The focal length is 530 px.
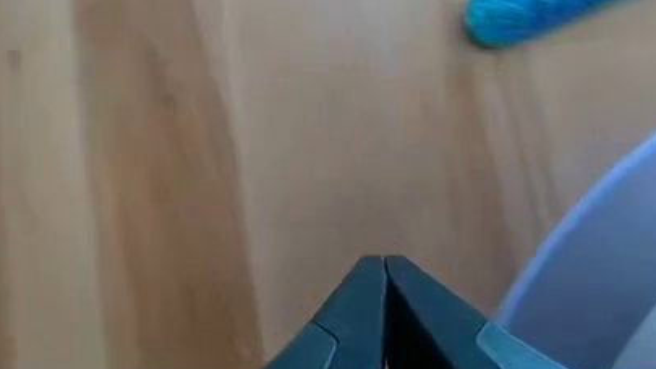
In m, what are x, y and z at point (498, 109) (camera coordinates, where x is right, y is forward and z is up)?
(0.048, 0.147, 0.021)

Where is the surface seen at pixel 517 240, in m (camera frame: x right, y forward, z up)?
(0.053, 0.144, -0.016)

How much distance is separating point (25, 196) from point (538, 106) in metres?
0.15

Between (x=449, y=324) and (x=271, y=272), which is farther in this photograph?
(x=271, y=272)

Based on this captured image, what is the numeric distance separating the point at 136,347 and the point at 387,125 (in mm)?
94

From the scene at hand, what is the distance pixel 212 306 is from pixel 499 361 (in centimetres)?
10.1

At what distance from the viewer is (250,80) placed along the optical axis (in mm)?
153

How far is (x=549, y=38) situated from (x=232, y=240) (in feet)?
0.35

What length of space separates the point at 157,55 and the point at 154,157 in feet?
0.10

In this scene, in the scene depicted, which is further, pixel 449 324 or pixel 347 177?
pixel 347 177

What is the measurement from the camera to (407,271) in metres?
0.09

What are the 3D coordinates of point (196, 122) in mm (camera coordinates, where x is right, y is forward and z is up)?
(-38, 152, 18)

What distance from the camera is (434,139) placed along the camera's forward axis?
0.484 feet

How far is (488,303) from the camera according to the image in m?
0.14

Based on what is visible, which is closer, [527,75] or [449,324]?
[449,324]

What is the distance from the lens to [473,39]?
0.486 feet

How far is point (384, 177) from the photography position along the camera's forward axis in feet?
0.48

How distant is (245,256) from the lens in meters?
0.15

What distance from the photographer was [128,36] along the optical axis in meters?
0.16

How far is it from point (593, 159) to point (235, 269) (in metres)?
0.10

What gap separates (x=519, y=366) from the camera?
0.200 feet
